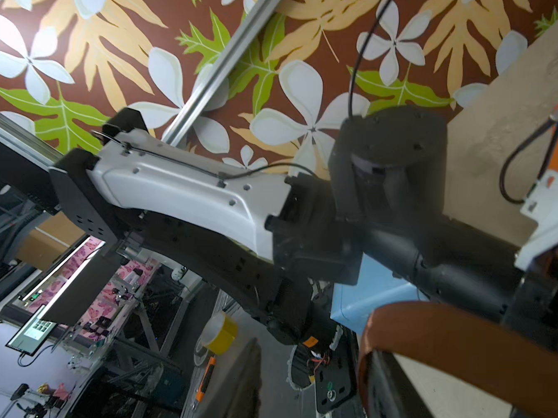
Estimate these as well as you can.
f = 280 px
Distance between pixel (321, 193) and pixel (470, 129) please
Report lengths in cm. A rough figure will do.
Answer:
40
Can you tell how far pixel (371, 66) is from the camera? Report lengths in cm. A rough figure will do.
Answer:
55
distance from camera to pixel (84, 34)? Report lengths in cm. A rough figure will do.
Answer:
55
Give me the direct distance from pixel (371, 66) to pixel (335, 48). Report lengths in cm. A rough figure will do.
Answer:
8
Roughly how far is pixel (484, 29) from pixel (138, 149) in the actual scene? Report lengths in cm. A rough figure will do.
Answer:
66
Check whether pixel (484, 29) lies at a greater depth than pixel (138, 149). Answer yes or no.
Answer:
yes
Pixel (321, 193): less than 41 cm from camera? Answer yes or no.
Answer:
yes
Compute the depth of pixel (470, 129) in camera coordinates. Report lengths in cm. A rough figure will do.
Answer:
47
